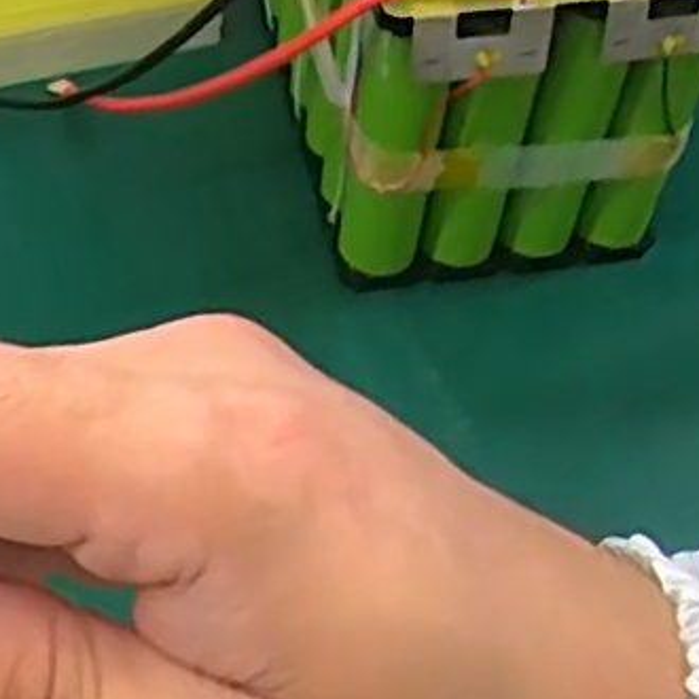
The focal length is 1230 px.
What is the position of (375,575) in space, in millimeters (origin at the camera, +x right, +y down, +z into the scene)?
(3, 28, 154)

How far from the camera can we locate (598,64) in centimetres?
44.1

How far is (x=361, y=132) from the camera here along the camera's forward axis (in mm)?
456

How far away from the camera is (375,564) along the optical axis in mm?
155

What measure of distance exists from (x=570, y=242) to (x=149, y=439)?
1.337 feet

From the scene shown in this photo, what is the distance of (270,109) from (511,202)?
0.434ft

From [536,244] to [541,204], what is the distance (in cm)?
2.0

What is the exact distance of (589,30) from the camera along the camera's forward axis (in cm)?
43.1

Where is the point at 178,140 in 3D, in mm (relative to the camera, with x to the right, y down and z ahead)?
(-81, -99, 571)

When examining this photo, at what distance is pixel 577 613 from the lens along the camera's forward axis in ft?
0.623

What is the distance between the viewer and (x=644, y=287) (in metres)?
0.528

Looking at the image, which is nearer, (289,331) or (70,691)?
(70,691)

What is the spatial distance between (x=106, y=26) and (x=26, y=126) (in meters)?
0.062

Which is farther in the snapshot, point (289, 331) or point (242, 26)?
point (242, 26)

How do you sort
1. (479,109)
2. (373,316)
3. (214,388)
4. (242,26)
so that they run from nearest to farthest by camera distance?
(214,388), (479,109), (373,316), (242,26)

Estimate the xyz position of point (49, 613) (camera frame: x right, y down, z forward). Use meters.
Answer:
(-0.039, 0.034, 0.158)

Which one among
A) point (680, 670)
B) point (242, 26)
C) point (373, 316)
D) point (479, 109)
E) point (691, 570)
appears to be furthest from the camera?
point (242, 26)

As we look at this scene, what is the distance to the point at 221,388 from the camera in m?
0.153

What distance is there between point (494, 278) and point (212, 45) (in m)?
0.193

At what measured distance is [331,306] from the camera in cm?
51.6

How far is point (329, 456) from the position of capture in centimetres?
15.6

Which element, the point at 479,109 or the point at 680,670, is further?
the point at 479,109
